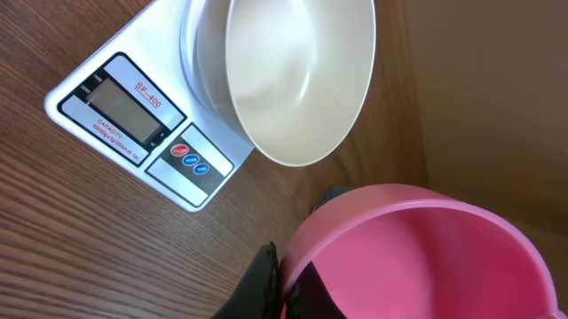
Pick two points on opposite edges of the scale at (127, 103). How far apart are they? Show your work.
Physical span ~ 15.2 cm
Edges: (110, 39), (232, 176)
Span in the image = sqrt((232 - 110)**2 + (176 - 39)**2) = 183 px
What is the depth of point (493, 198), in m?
0.774
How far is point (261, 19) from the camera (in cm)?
24.5
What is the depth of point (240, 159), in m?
0.290
